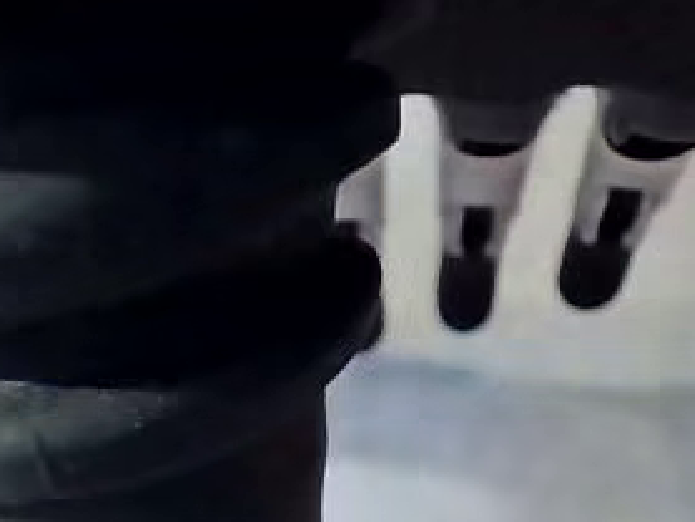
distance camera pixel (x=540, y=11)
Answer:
0.080 m.
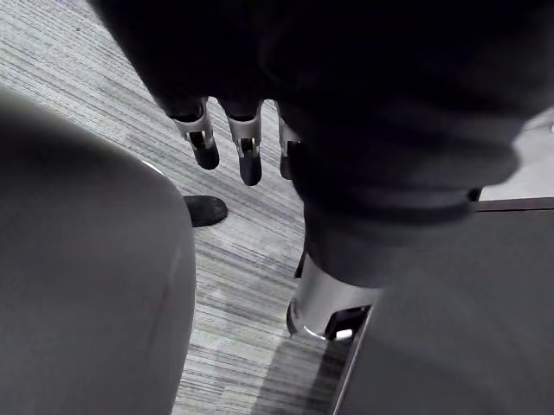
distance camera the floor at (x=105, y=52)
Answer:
0.510 m.
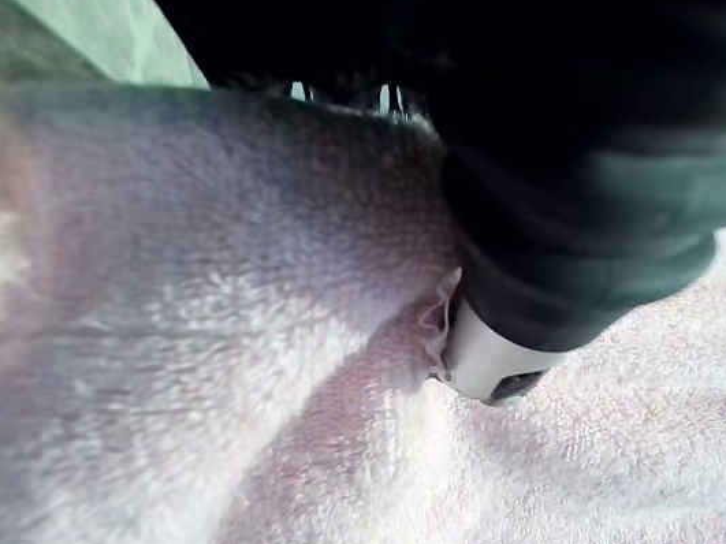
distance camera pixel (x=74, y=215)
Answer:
0.110 m.
